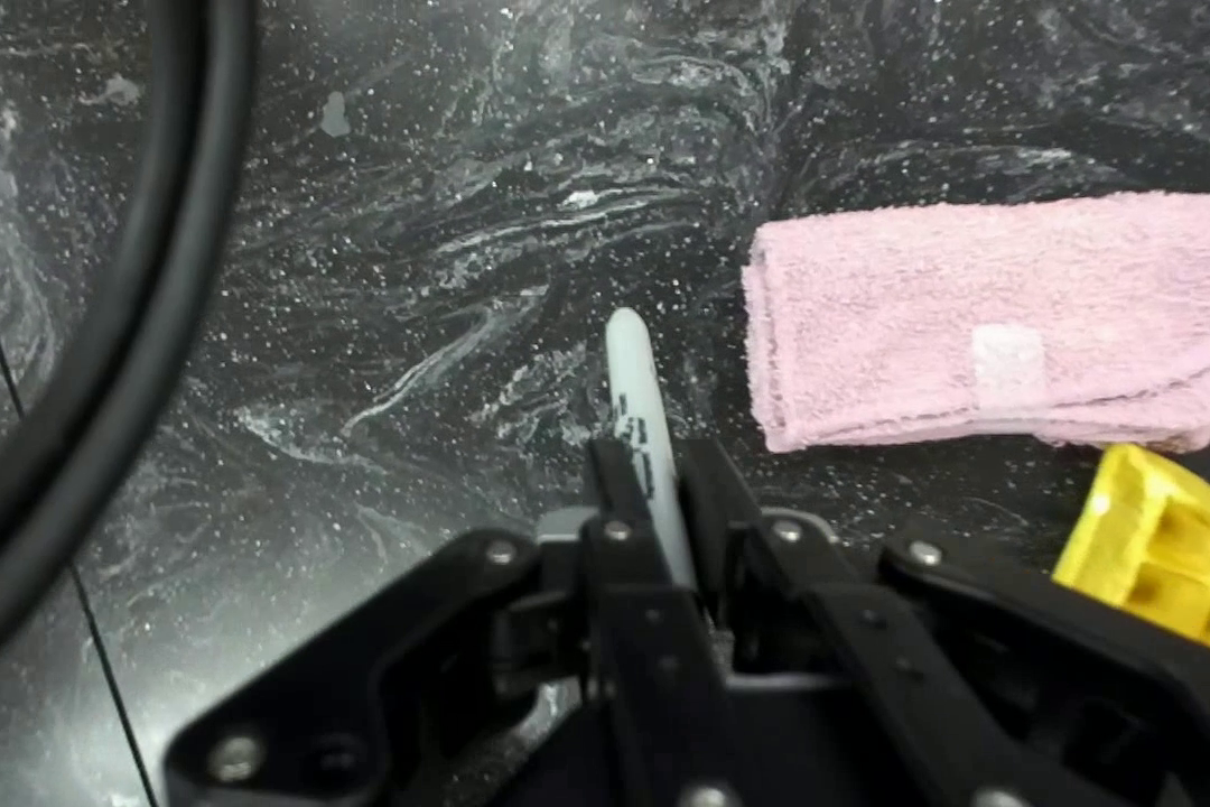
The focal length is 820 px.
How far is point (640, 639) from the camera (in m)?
0.094
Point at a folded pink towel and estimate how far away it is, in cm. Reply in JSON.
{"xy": [895, 314], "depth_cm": 26.6}
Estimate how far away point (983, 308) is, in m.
0.260
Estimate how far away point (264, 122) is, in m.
0.329
